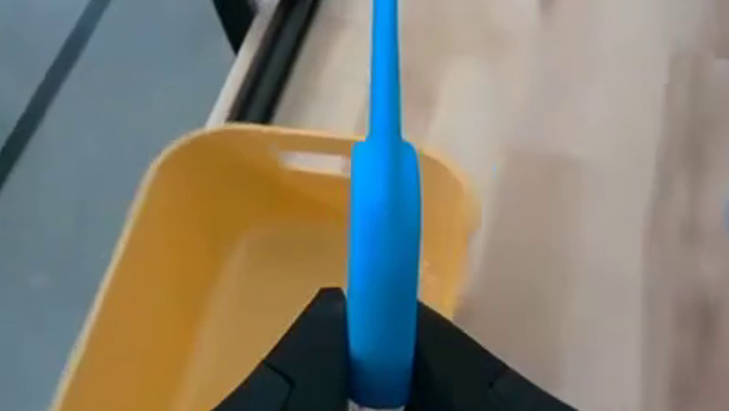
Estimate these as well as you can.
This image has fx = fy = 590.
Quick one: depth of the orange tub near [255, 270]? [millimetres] 311 millimetres.
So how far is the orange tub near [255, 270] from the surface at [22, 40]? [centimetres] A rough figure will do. 184 centimetres.
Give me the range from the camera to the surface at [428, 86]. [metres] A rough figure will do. 0.36 metres.
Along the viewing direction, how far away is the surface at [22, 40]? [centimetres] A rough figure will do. 174 centimetres.
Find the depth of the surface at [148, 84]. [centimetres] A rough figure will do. 158 centimetres.
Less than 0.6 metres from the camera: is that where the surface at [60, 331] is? No.
